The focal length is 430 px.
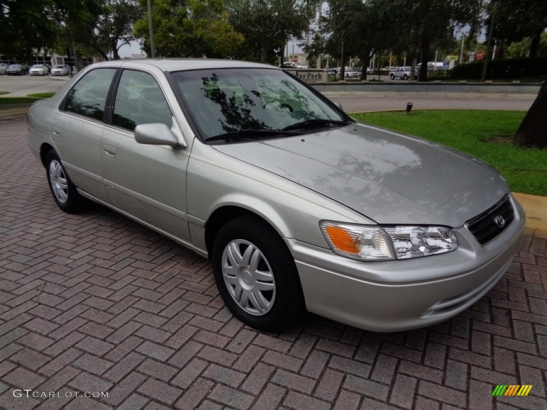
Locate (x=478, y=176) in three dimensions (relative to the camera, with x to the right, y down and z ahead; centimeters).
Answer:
(138, -19, 289)

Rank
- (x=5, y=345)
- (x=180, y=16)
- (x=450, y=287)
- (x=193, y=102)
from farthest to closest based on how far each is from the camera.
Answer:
1. (x=180, y=16)
2. (x=193, y=102)
3. (x=5, y=345)
4. (x=450, y=287)

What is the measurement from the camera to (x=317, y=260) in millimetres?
2285

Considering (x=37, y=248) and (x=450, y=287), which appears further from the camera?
(x=37, y=248)

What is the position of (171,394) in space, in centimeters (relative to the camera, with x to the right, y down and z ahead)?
(-54, 99, 226)

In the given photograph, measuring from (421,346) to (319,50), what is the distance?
4173 cm

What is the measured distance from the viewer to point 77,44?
3550 centimetres

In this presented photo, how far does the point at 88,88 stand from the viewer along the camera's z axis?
4258mm

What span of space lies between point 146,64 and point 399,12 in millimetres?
15821

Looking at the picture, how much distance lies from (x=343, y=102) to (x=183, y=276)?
57.7ft

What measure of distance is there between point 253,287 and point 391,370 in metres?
0.93

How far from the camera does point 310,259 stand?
2312 millimetres

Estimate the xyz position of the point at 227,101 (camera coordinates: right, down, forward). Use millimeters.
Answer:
(-353, -794, 3289)

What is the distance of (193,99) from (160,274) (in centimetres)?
144

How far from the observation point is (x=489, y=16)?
990 inches

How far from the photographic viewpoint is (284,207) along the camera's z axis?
94.5 inches

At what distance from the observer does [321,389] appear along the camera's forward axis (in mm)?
2279

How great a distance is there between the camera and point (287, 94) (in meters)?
3.67

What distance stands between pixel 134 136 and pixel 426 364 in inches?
93.3

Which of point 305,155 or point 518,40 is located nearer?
point 305,155

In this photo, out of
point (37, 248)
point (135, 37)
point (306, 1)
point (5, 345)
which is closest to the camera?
point (5, 345)

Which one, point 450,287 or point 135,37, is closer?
point 450,287

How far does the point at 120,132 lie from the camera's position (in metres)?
3.60
